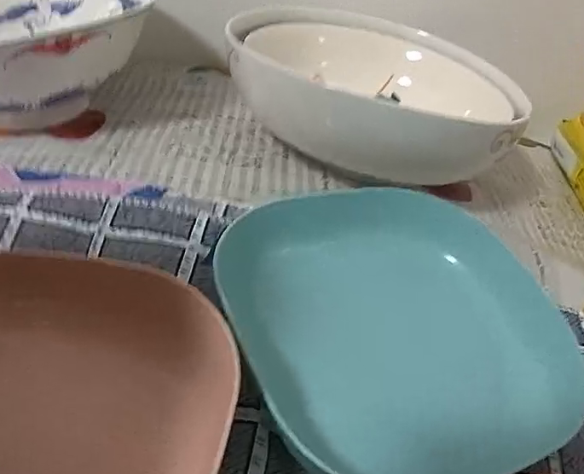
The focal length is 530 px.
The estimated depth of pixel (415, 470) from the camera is 6.6 inches.
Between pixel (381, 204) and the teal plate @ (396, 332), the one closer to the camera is the teal plate @ (396, 332).
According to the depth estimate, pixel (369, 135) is 10.5 inches from the camera.
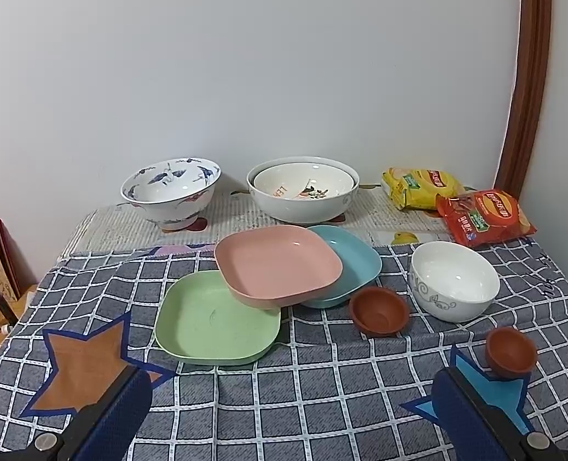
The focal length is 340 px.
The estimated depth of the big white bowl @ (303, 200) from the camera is 20.0 inches.
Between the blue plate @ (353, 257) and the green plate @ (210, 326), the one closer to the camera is the green plate.
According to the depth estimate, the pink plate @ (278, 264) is 17.0 inches from the camera.
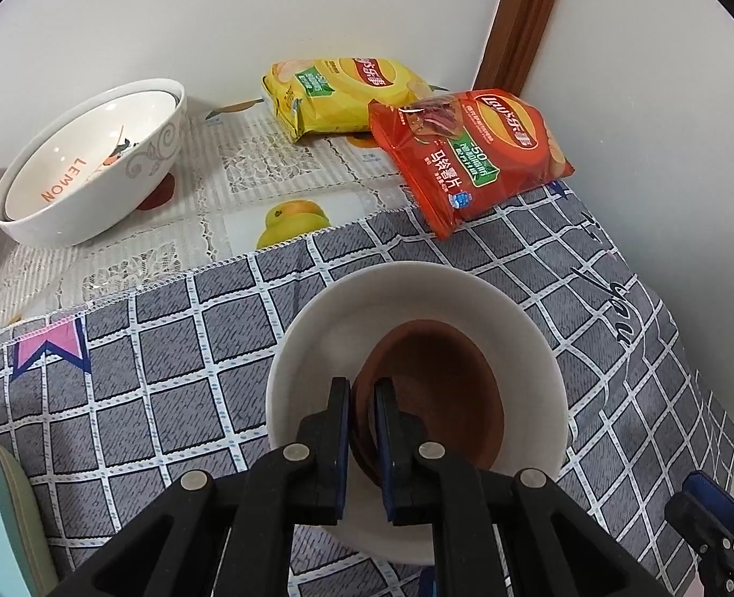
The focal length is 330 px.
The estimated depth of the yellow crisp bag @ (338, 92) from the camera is 9.9 inches.
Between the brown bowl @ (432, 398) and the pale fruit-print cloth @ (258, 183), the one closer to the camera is the brown bowl.
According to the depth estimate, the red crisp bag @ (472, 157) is 8.5 inches from the camera.
